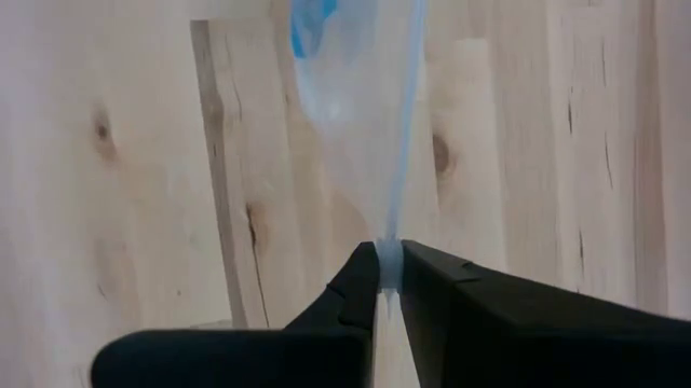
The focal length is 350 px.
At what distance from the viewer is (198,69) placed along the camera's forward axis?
18.3 cm

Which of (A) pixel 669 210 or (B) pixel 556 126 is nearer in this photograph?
(B) pixel 556 126

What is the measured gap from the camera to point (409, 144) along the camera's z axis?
0.690 feet

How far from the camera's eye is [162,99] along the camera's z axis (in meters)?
0.181

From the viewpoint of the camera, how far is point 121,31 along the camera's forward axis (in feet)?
0.571

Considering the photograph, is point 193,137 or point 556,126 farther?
point 556,126

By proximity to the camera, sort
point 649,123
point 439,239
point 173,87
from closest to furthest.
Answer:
point 173,87 → point 439,239 → point 649,123

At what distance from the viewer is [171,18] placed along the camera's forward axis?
0.178 meters

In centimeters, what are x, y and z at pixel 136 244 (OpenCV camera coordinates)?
(-11.3, 2.5, 18.5)

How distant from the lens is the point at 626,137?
0.241 m

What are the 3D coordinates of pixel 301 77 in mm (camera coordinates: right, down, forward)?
(-25, -66, 194)

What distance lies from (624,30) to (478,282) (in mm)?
267

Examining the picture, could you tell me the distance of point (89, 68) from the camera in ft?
0.568

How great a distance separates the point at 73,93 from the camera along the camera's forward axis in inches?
6.80

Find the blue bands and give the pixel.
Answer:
(313, 22)

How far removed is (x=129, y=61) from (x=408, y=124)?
6.05 inches

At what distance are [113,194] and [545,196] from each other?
259 millimetres

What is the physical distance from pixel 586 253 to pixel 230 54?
0.863 ft
